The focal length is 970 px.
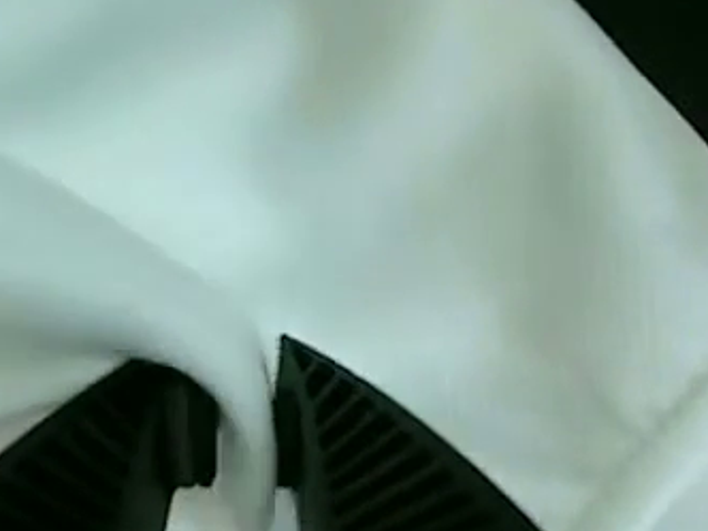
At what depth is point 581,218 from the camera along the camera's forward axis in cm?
14.4

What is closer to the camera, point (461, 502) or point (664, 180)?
point (461, 502)

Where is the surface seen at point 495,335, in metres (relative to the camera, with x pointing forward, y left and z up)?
(0.149, -0.021, -0.010)

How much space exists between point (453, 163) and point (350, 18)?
0.026 metres

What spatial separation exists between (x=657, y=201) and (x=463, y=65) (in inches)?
1.39

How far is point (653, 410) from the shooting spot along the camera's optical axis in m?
0.155

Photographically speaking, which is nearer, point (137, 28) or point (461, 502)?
point (461, 502)

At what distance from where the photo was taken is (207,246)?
136 millimetres

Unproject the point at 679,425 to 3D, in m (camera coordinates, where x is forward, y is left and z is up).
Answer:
(0.155, -0.049, -0.024)

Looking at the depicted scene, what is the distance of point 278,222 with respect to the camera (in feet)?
0.450

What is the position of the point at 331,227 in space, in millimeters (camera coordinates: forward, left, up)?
(139, 3, 5)

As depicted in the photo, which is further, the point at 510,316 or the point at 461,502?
the point at 510,316

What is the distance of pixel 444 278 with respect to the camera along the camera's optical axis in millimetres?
145

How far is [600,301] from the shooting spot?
14.8cm

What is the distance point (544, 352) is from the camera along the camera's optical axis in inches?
5.93

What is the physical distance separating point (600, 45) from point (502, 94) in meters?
0.015

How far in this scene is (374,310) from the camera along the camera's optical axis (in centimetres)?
14.3

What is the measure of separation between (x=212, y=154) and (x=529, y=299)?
52 mm

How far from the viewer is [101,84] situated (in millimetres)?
127

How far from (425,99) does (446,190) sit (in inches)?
0.55
